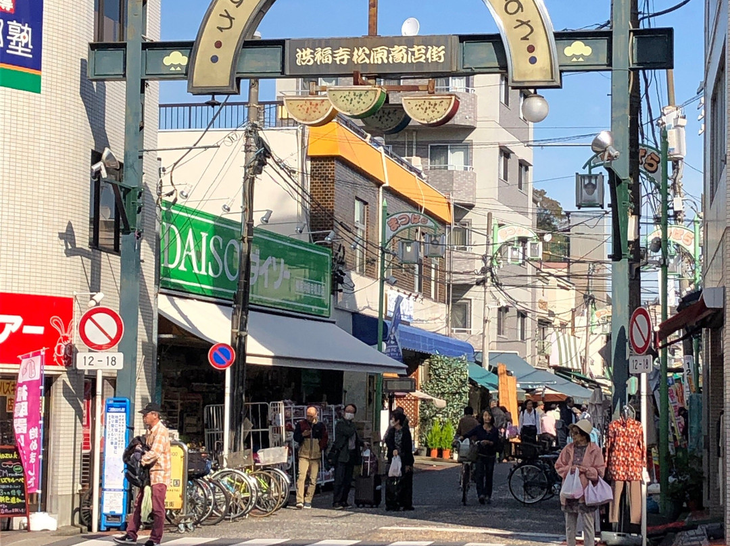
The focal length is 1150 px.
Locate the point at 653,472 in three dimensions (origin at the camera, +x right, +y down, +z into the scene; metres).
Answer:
(5.48, 3.79, 21.78)

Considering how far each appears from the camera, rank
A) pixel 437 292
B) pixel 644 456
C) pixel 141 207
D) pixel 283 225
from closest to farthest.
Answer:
pixel 644 456
pixel 141 207
pixel 283 225
pixel 437 292

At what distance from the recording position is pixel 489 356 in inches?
1994

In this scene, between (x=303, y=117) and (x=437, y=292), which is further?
(x=437, y=292)

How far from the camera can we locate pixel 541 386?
47906 millimetres

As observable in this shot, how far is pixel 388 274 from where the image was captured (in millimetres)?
37500

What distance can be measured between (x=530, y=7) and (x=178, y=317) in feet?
28.7

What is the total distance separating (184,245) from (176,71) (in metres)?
5.61

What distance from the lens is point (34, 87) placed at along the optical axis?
1662 cm

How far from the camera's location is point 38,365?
1563cm

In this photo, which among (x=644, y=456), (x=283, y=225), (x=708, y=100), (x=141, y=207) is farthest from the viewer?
(x=283, y=225)

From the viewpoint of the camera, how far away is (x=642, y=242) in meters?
38.2

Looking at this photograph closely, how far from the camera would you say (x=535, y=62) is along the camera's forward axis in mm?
15906

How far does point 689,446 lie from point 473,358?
69.5 feet

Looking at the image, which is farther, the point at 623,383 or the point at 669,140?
the point at 669,140

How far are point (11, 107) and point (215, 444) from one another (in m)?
8.88

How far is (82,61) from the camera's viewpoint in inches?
688

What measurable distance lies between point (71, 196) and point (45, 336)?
2.17 metres

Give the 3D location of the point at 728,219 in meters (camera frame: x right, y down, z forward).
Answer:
(4.45, -0.65, 14.05)

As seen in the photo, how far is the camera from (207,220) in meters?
23.4

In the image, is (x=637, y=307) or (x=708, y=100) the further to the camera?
(x=708, y=100)

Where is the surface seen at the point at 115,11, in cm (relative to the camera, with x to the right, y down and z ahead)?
(-412, -432, 1898)

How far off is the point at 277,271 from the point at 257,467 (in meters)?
7.53
